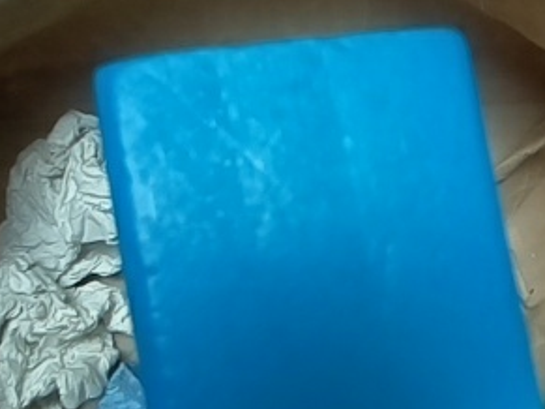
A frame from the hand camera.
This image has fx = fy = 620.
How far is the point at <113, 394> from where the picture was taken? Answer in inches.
about 7.5 inches
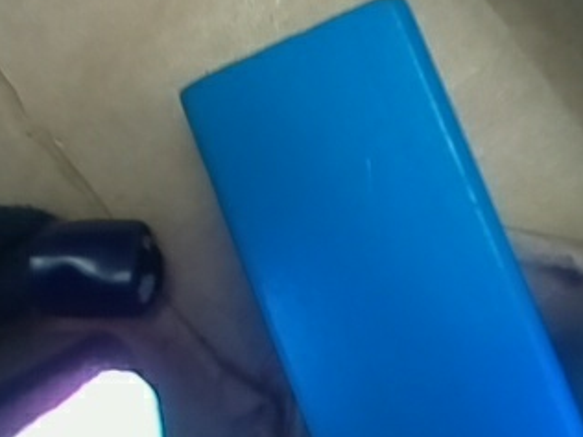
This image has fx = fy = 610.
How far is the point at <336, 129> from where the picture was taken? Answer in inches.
about 2.8 inches
